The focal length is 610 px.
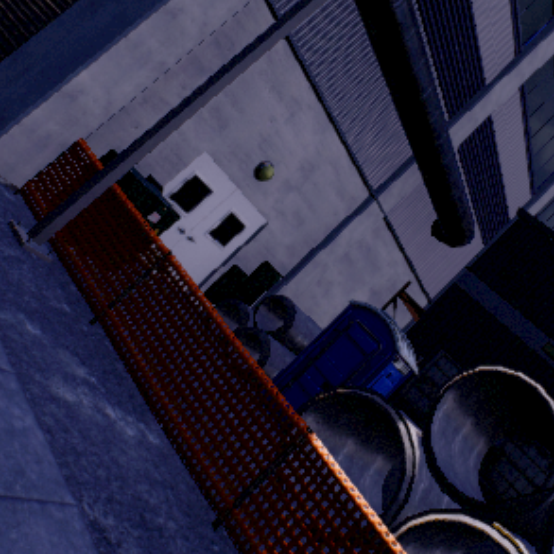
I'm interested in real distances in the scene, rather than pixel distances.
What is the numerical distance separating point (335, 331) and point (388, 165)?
532cm

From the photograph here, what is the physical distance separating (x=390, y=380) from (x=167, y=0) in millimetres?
8171

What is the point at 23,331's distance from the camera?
631cm

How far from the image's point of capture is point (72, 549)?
13.5 feet

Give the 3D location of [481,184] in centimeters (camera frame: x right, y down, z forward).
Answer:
(680, -310, 1902)

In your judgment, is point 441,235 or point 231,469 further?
point 441,235

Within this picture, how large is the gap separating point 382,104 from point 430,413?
7.62 meters

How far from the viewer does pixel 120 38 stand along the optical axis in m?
9.10

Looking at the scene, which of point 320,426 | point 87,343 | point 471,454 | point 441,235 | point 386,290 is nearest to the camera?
point 87,343

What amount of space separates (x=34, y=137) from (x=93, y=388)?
462 centimetres

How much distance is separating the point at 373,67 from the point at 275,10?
3.38 metres

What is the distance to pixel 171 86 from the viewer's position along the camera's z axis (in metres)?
10.3

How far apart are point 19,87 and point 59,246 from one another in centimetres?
267

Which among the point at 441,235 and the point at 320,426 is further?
the point at 441,235

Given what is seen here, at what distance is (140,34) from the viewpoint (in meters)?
9.20

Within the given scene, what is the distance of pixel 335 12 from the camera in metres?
11.1

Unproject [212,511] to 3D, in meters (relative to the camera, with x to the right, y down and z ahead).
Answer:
(-0.58, 2.31, 6.65)

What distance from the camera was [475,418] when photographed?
11093 mm

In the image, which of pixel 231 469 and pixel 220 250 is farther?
pixel 220 250

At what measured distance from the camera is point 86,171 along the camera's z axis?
9332 mm

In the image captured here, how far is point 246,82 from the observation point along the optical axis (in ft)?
36.5

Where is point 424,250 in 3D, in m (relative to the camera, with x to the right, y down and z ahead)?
(4.96, -0.94, 19.57)

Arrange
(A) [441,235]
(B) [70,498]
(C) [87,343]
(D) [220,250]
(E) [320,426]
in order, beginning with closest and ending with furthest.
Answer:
(B) [70,498] < (C) [87,343] < (E) [320,426] < (D) [220,250] < (A) [441,235]
